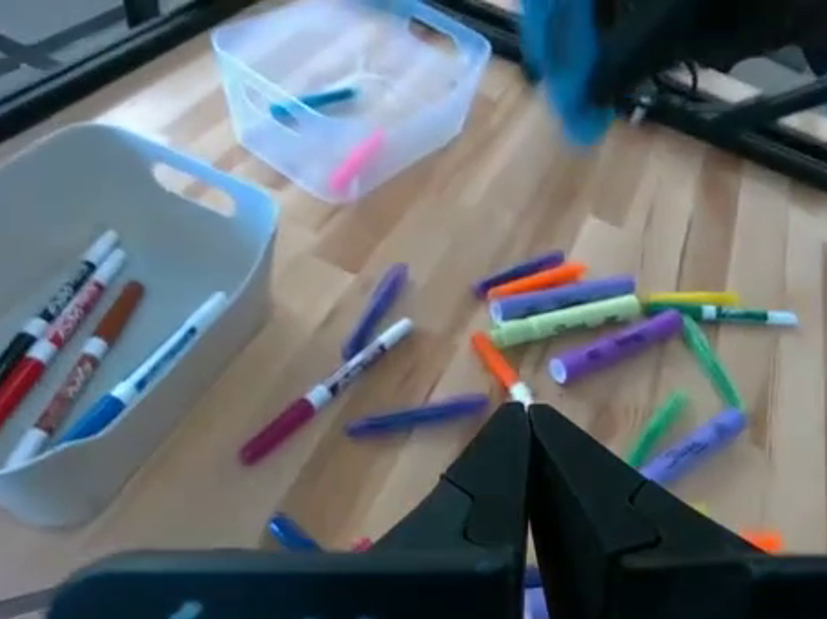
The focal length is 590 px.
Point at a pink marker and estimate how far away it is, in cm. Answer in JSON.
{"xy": [368, 148], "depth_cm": 44.0}
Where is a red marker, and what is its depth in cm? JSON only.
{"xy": [15, 388], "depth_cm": 30.3}
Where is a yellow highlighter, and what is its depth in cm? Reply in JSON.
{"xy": [724, 299], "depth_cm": 47.5}
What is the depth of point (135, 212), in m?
0.374
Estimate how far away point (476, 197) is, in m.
0.499
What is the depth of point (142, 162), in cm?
34.9
